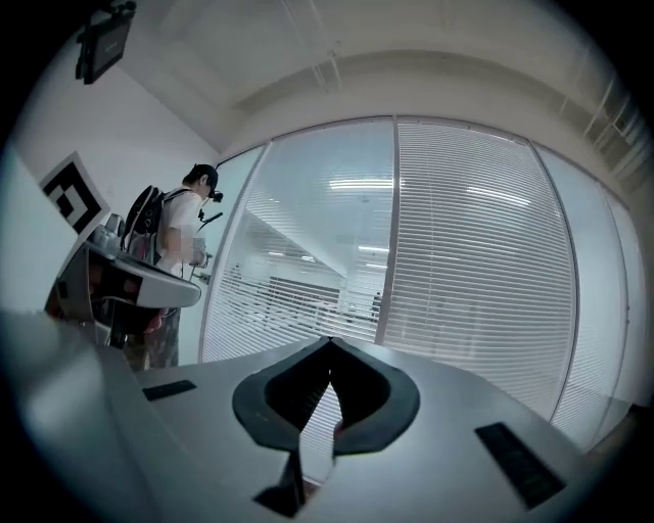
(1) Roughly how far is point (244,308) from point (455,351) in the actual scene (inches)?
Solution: About 25.9 in, straight-line.
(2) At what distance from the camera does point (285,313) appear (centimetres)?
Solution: Around 45.4 cm.
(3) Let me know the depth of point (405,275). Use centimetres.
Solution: Estimated at 34.6 cm.
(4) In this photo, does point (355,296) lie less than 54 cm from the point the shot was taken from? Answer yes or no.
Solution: Yes.
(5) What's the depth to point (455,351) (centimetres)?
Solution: I'd say 25.7 cm.
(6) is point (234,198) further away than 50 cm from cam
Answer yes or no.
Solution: Yes.
